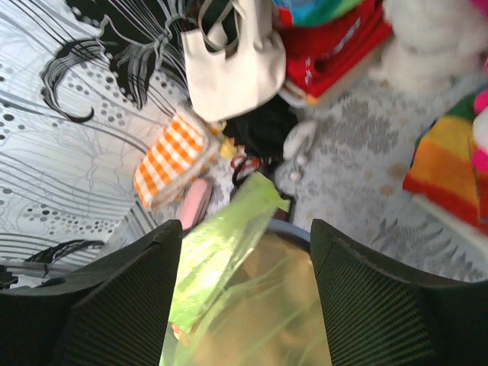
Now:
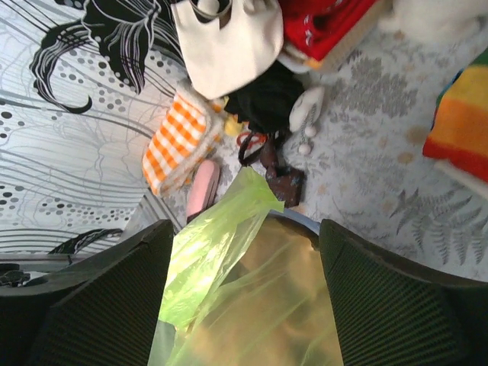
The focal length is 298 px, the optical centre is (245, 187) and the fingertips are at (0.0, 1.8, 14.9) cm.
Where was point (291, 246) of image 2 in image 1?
[291, 259]
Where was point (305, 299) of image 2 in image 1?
[301, 309]
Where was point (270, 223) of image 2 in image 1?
[270, 238]
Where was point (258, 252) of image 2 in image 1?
[261, 261]
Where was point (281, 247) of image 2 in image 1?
[281, 259]
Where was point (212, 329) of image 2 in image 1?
[215, 333]
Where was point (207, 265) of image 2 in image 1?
[217, 260]
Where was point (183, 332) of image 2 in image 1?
[186, 333]
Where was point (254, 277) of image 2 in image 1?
[256, 283]
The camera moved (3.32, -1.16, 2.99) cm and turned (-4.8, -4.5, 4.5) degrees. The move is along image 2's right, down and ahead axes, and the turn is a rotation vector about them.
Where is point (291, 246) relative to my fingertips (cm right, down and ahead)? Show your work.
Same point in image 1: (291, 259)
Lens distortion: small
Without the rotation = (291, 259) rotated by (4.8, 4.5, -4.5) degrees = (319, 229)
Disparity in x = 319 - 291 = 28 px
Pixels from centre = 319 - 245 = 74 px
Depth = (focal length * move right - pixels from centre * move ahead) / disparity = (298 * 3.32 - 74 * 2.99) / 28 = (989.36 - 221.26) / 28 = 768.1 / 28 = 27.4 cm
Right of the camera = (x - centre x) * depth / focal length = (291 - 245) * 27.4 / 298 = 4.2 cm
Down from the camera = (y - centre y) * depth / focal length = (246 - 187) * 27.4 / 298 = 5.4 cm
From the fingertips = (right, down, depth) - fingertips = (4.2, 5.4, 27.4) - (0.0, 1.8, 14.9) = (4.2, 3.6, 12.5) cm
Would the fingertips close on that exact spot? no
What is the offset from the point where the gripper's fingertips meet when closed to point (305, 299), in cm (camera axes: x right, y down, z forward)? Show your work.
Same point in image 1: (301, 309)
Lens distortion: small
Without the rotation = (301, 309) rotated by (4.8, 4.5, -4.5) degrees = (332, 277)
Disparity in x = 332 - 305 = 27 px
Pixels from centre = 332 - 245 = 87 px
Depth = (focal length * move right - pixels from centre * move ahead) / disparity = (298 * 3.32 - 87 * 2.99) / 27 = (989.36 - 260.13) / 27 = 729.23 / 27 = 27.0 cm
Right of the camera = (x - centre x) * depth / focal length = (305 - 245) * 27.0 / 298 = 5.4 cm
Down from the camera = (y - centre y) * depth / focal length = (299 - 187) * 27.0 / 298 = 10.1 cm
From the fingertips = (right, down, depth) - fingertips = (5.4, 10.1, 27.0) - (0.0, 1.8, 14.9) = (5.4, 8.3, 12.1) cm
Would the fingertips close on that exact spot? no
